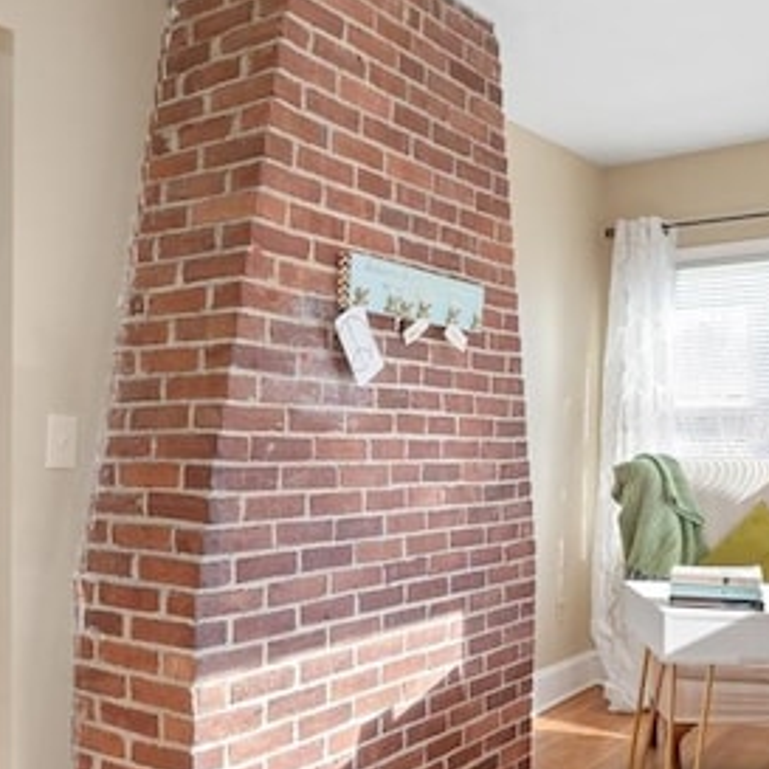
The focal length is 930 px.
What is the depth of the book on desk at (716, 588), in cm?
227.0
